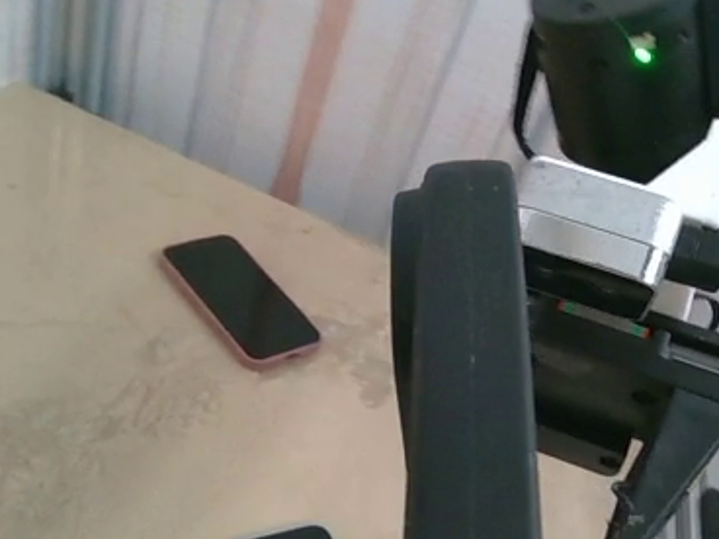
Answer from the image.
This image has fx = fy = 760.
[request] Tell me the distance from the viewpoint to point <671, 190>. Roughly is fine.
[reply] I'd say 19 centimetres.
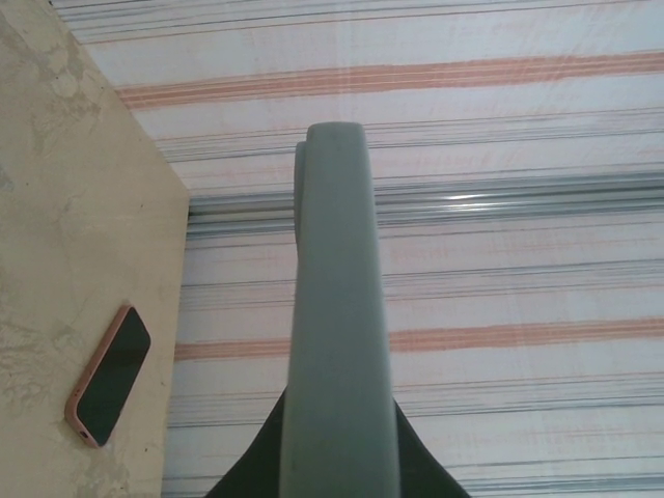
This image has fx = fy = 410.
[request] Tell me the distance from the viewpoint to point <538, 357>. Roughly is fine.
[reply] I'd say 67 centimetres.
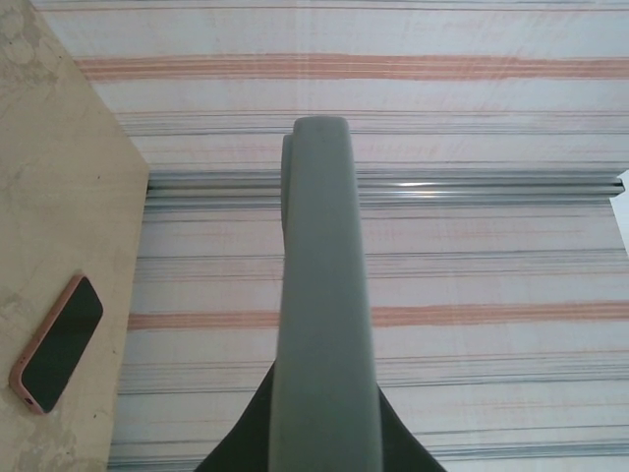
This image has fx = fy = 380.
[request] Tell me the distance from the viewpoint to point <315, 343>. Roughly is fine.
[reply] I'd say 7 centimetres.
